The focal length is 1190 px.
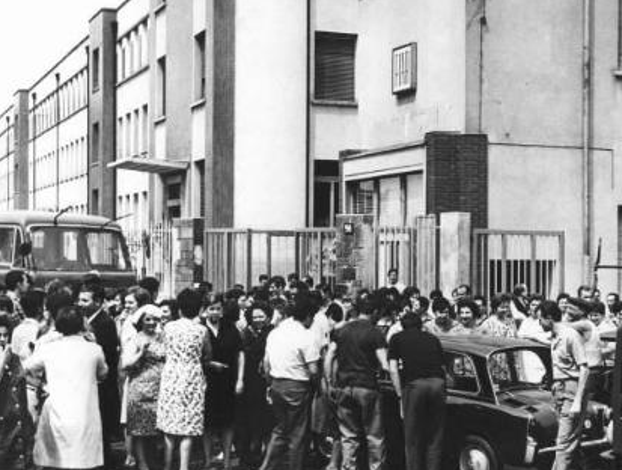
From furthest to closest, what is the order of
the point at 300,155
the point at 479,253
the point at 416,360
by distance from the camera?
1. the point at 300,155
2. the point at 479,253
3. the point at 416,360

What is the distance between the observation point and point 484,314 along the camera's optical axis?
17.4 m

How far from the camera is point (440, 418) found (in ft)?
36.0

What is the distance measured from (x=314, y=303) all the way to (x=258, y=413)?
1.72 meters

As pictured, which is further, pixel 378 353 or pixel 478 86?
pixel 478 86

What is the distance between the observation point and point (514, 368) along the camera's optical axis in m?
11.7

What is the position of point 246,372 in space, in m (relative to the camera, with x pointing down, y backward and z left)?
(1.43, -12.35, 0.67)

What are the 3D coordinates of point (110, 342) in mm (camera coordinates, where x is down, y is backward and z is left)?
(1044, -11551, 1940)

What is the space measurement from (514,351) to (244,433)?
2982 millimetres

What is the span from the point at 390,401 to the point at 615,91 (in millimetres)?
12681

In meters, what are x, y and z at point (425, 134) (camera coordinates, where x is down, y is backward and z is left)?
(-1.89, -22.39, -2.16)

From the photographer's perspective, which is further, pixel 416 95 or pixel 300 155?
pixel 300 155

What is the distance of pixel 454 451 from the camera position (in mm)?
11448

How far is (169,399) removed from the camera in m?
11.4

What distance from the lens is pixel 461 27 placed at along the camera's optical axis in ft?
71.8

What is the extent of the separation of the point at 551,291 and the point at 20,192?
6152 centimetres

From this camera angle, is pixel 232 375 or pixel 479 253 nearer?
pixel 232 375

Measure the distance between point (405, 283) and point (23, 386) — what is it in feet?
42.0

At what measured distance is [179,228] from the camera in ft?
94.6

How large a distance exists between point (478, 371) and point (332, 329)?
6.81ft

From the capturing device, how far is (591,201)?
22484 mm

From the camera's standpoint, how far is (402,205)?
77.0ft

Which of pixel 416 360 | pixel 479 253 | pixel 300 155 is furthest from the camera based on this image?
pixel 300 155
